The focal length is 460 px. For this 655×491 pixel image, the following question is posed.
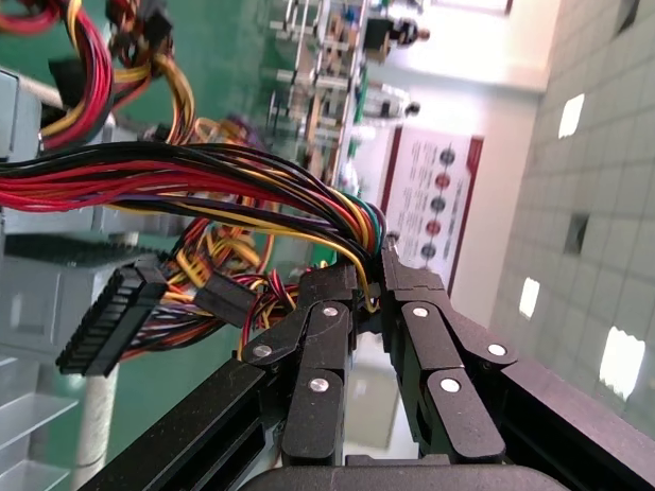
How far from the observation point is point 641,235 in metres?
4.905

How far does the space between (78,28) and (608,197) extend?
6.568m

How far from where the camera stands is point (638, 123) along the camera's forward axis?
5.300 m

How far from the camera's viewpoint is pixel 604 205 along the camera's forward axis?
18.823 feet

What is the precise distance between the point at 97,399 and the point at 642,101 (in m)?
6.454

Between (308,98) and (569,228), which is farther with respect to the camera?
(569,228)

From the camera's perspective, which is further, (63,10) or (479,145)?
(479,145)

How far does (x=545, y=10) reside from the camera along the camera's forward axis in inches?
325.59

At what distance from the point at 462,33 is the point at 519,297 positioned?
490.8cm

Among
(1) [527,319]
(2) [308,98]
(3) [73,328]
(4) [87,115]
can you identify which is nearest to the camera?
(4) [87,115]

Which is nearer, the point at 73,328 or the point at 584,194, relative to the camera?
the point at 73,328

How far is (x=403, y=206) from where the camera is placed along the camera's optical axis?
29.652 feet

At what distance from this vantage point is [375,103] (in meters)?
7.318

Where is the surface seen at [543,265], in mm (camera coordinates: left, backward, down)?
(-3395, -7212, 319)

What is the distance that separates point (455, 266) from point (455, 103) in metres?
3.138

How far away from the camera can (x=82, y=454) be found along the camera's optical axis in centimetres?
48.5

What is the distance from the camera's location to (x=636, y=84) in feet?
17.961

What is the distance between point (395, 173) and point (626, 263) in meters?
4.668

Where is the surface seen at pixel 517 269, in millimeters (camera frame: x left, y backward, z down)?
(-3405, -8220, 439)

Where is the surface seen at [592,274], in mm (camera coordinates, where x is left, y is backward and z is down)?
(-3353, -5758, 363)

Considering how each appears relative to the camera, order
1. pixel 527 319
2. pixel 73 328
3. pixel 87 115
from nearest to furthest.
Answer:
pixel 87 115, pixel 73 328, pixel 527 319

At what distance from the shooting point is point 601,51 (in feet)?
21.289

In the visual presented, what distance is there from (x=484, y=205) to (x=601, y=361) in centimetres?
424.5
